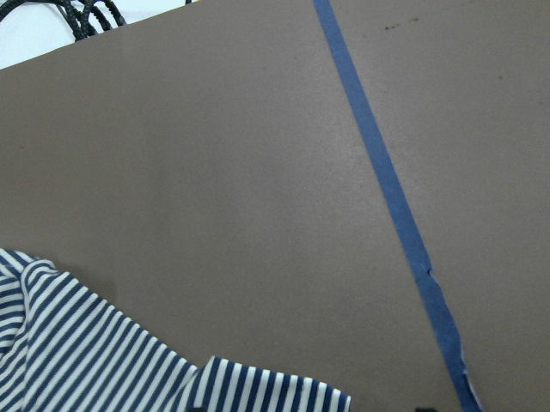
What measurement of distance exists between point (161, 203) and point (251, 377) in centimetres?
10.7

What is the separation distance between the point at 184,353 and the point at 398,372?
0.328 feet

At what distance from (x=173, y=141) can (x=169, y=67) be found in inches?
2.32

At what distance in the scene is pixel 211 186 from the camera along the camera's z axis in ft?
0.741

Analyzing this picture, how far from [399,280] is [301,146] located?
0.090 metres

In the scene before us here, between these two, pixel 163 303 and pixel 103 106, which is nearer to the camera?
pixel 163 303

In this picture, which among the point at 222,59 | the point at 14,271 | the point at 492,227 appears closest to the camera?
the point at 492,227

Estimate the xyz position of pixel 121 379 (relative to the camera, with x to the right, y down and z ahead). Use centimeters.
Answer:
(-7.5, 8.5, 19.2)

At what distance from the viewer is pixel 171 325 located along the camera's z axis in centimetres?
20.0

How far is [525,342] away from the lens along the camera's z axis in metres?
0.169

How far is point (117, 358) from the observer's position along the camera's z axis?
0.197 meters

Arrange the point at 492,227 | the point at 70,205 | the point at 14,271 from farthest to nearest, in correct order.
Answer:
1. the point at 70,205
2. the point at 14,271
3. the point at 492,227

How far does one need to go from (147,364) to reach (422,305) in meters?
0.134

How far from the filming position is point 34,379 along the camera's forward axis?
189 millimetres

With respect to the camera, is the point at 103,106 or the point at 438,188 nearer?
the point at 438,188

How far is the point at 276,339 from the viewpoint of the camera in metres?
0.188

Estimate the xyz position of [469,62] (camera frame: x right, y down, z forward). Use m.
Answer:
(0.110, -0.081, 0.226)

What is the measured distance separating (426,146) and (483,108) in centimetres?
3.8

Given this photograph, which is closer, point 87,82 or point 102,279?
point 102,279

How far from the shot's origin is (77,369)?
19.5cm

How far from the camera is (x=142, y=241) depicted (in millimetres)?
221

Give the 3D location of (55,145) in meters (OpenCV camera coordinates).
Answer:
(-0.144, -0.039, 0.258)

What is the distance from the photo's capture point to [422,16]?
9.60 inches
